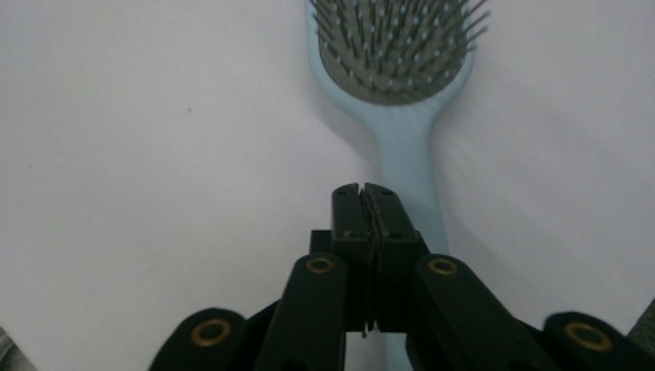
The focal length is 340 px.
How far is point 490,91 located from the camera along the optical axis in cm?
15.0

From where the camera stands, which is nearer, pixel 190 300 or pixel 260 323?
pixel 260 323

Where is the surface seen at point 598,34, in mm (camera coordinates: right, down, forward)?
(124, -69, 153)

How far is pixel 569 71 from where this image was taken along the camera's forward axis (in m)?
0.150

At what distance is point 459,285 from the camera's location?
0.062 metres

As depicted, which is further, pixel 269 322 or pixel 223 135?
pixel 223 135

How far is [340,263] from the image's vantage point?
0.230ft

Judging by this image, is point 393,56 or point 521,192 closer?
point 393,56

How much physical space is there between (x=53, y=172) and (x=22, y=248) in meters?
0.036

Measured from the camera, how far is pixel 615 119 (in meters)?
0.145

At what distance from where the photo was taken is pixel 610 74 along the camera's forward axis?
149 millimetres

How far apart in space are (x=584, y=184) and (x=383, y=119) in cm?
9.5

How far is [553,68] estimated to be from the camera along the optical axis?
0.494 feet

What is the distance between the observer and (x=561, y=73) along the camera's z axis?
0.150 meters

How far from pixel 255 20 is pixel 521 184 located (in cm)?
14.4

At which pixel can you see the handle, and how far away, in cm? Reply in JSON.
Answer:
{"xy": [410, 166], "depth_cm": 10.8}

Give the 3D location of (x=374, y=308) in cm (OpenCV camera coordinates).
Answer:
(1.1, 2.9, 7.8)
